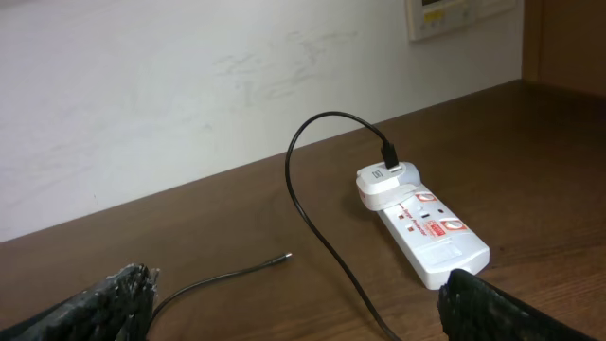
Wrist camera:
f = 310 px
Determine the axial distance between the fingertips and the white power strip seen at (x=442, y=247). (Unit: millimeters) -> 159 mm
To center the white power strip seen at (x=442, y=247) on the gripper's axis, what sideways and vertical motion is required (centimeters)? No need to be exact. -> Right by 13 cm / down by 11 cm
